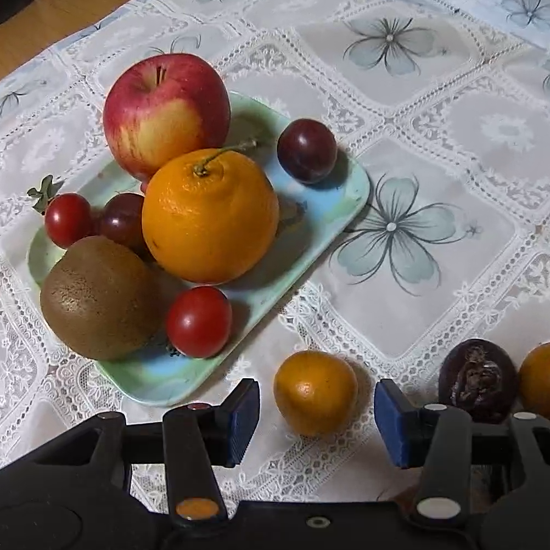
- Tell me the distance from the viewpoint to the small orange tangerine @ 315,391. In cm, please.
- 16.4 cm
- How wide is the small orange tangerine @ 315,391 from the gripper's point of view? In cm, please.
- 3.6 cm
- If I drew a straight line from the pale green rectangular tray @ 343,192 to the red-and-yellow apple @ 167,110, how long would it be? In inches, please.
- 4.4 in
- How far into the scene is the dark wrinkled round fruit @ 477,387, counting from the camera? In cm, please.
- 17.2 cm
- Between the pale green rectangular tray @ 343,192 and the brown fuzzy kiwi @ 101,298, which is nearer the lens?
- the brown fuzzy kiwi
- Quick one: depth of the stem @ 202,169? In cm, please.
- 16.2 cm
